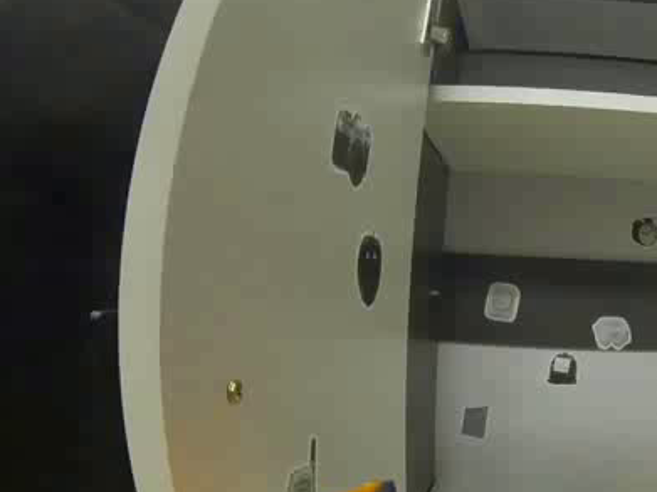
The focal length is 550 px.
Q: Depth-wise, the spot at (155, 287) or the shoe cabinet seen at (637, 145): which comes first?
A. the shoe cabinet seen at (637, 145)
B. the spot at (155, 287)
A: B. the spot at (155, 287)
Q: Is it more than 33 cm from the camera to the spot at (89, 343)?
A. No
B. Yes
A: B. Yes
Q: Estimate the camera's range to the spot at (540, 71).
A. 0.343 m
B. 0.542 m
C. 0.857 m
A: B. 0.542 m
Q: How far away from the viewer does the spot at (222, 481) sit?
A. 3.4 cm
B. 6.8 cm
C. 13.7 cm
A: C. 13.7 cm
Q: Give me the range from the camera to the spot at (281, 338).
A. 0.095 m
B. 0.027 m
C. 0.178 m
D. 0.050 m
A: C. 0.178 m
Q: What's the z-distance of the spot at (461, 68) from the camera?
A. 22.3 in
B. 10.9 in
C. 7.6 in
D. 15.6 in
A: A. 22.3 in
